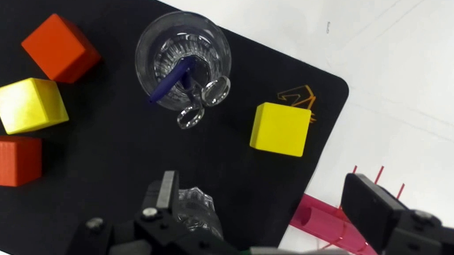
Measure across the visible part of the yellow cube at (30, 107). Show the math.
Real span ≈ 5.4 cm
Edge pixels: (21, 80), (37, 129)
Apparent span = √((37 - 21)² + (129 - 80)²) = 52 px
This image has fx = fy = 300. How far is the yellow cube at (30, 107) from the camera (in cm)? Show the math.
Depth = focal length × real span / apparent span = 300 × 5.4 / 52 = 31.2 cm
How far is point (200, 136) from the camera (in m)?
0.37
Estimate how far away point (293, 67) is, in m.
0.36
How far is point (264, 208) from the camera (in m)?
0.38
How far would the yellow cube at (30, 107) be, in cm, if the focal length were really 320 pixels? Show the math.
Depth = focal length × real span / apparent span = 320 × 5.4 / 52 = 33.2 cm
